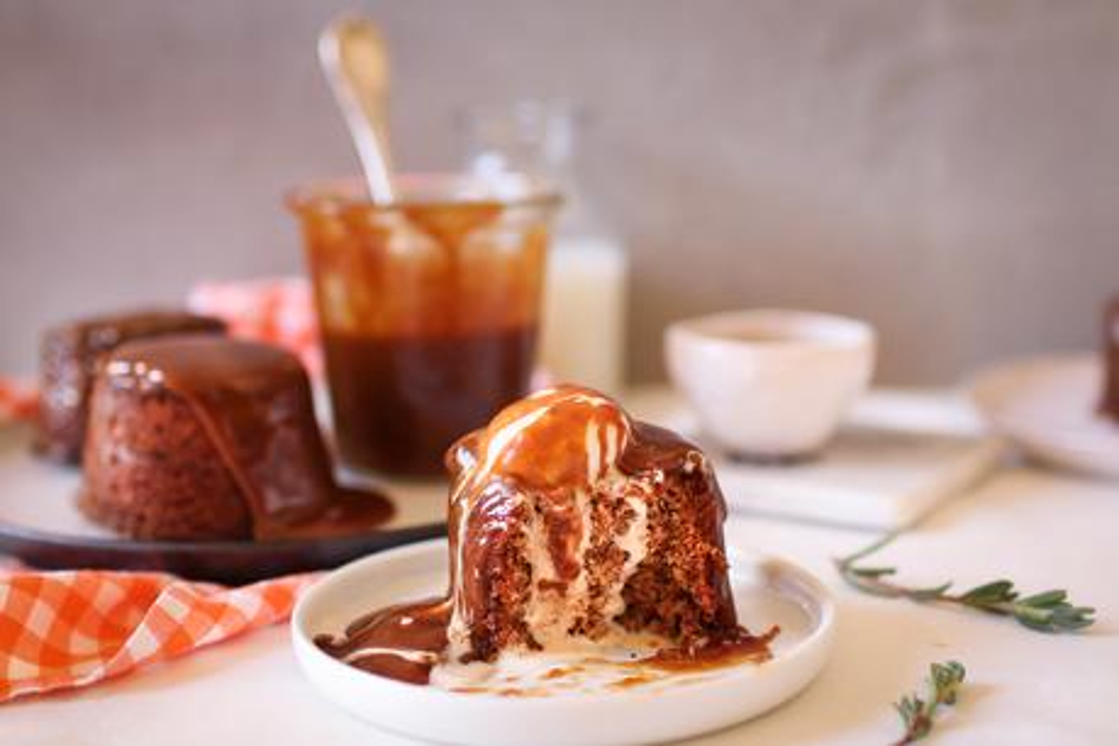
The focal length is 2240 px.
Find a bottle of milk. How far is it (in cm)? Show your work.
Location: (571, 247)
Edges: (518, 103), (613, 391)
Span in pixels = sqrt((613 - 518)^2 + (391 - 103)^2) = 303 px
Actual span: about 12.7 cm
Depth = focal length * actual span / span in pixels = 2240 * 12.7 / 303 = 93.9 cm
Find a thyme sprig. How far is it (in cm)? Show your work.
Location: (976, 598)
Edges: (837, 566), (1093, 620)
Span in pixels = sqrt((1093 - 837)^2 + (620 - 566)^2) = 262 px
Actual span: about 7.7 cm
Depth = focal length * actual span / span in pixels = 2240 * 7.7 / 262 = 65.8 cm
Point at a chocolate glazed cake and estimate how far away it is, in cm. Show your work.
Location: (564, 547)
Edges: (320, 639), (720, 493)
Span in pixels = sqrt((720 - 320)^2 + (639 - 493)^2) = 426 px
Actual span: about 12.2 cm
Depth = focal length * actual span / span in pixels = 2240 * 12.2 / 426 = 64.2 cm
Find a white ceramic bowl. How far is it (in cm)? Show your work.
Location: (771, 376)
Edges: (671, 376), (869, 376)
Span in pixels = 869 - 671 = 198 px
Actual span: about 7.1 cm
Depth = focal length * actual span / span in pixels = 2240 * 7.1 / 198 = 80.3 cm
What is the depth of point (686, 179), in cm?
99.2
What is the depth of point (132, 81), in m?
0.98
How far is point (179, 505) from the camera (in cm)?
73.3
